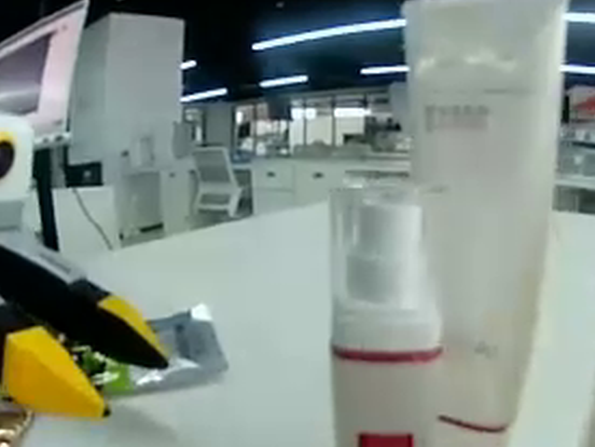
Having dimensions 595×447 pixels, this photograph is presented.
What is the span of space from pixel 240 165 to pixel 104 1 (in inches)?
108.45

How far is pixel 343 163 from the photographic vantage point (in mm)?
2847

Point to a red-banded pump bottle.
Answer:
[384, 378]

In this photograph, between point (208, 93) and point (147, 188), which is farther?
point (208, 93)

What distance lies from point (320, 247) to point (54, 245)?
1.941 feet

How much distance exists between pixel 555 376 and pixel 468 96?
20.6 centimetres

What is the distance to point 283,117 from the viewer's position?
535.3cm

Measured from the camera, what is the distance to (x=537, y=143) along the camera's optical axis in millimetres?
123

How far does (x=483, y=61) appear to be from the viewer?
4.95 inches

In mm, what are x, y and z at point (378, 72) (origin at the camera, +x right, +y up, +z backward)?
(875, 1767, -5015)

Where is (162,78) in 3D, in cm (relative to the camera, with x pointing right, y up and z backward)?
(-151.2, 160.2, -469.5)

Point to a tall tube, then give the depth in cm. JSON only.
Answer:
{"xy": [483, 206], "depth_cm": 13.1}

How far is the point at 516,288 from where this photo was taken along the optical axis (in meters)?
0.13

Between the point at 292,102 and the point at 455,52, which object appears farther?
the point at 292,102

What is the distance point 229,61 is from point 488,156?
592.3 centimetres

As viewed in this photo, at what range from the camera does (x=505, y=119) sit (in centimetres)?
12.5

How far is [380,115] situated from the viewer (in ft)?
16.66

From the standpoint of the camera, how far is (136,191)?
4484 millimetres

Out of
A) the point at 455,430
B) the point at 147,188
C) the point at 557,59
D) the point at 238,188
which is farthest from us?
the point at 147,188
